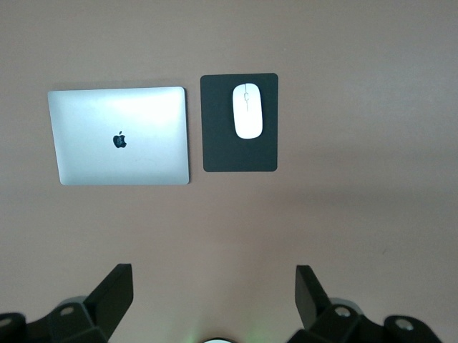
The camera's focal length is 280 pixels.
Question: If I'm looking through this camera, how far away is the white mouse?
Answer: 57.2 cm

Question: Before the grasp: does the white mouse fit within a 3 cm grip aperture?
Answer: no

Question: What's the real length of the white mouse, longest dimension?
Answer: 11.1 cm

